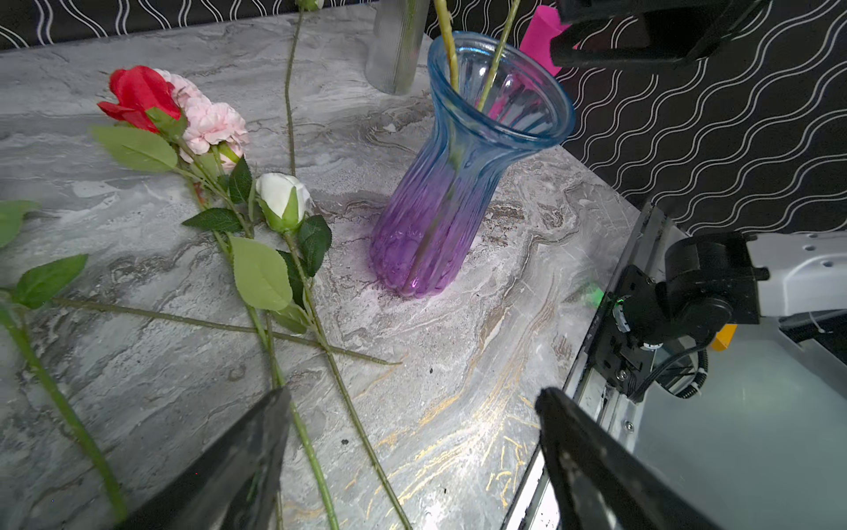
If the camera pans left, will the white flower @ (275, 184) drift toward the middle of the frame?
yes
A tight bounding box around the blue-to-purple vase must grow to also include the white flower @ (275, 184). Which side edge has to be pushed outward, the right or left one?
left
